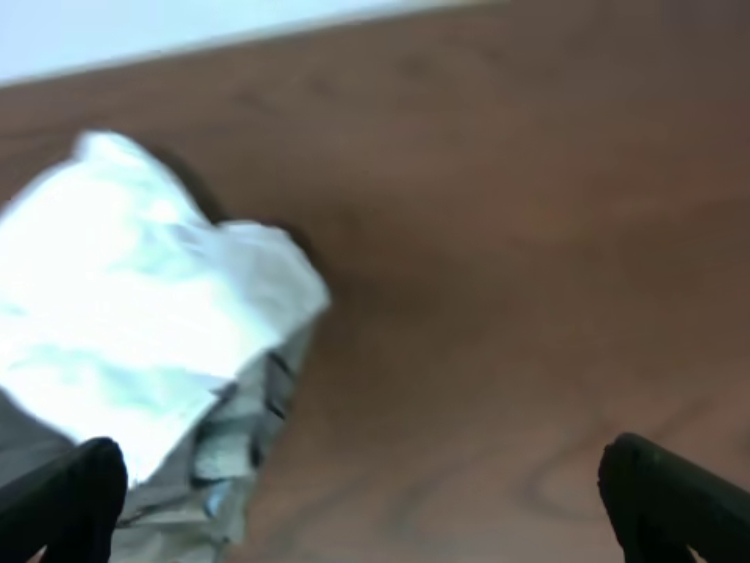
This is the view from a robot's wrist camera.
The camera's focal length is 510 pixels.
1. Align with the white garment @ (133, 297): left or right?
left
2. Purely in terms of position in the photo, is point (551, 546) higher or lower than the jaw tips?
lower
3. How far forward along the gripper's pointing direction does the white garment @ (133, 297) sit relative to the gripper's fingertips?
about 25.6 cm
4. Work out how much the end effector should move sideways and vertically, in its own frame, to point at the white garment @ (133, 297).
left 16.9 cm, down 10.1 cm
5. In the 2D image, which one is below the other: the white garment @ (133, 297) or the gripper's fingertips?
the gripper's fingertips
